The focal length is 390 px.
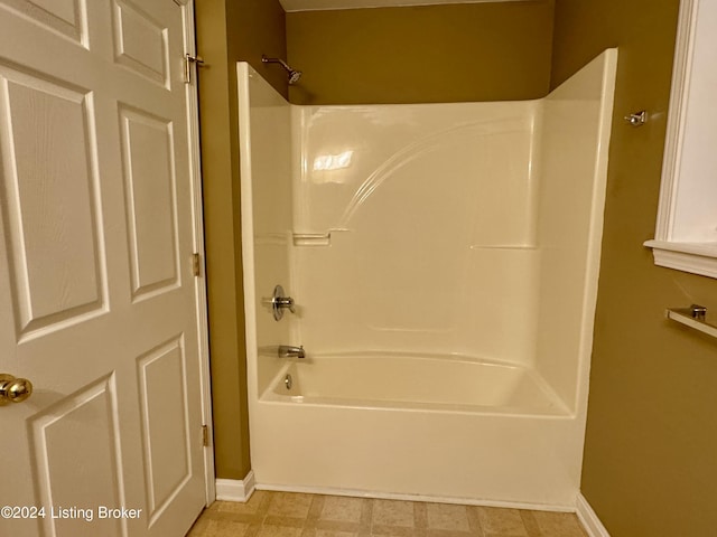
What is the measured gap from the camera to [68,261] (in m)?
0.99

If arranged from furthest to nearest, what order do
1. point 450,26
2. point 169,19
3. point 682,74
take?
point 450,26, point 169,19, point 682,74

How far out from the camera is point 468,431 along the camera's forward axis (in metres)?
1.69

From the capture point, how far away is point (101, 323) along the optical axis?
1104mm

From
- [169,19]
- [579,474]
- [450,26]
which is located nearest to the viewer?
[169,19]

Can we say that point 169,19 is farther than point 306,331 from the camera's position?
No

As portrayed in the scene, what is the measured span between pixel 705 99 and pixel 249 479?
2.19 meters

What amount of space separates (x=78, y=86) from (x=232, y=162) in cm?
65

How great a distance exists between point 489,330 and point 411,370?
0.53 metres

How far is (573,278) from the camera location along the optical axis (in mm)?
1740

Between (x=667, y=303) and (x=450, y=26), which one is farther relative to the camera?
(x=450, y=26)

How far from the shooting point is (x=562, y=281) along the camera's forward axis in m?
1.85

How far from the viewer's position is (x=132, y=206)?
1.22 metres

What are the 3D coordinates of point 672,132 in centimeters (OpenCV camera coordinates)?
(91, -39, 113)

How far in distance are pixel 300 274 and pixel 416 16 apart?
5.46ft

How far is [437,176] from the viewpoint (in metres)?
2.32

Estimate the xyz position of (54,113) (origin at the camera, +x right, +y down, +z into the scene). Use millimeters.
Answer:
(-727, -371, 934)

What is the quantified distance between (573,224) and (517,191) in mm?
562

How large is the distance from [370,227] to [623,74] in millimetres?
1391

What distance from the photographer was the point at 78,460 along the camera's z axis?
1.04m

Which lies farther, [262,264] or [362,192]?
[362,192]

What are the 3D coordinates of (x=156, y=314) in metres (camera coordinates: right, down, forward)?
(-0.70, 0.16, 1.35)

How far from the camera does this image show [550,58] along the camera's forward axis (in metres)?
2.21
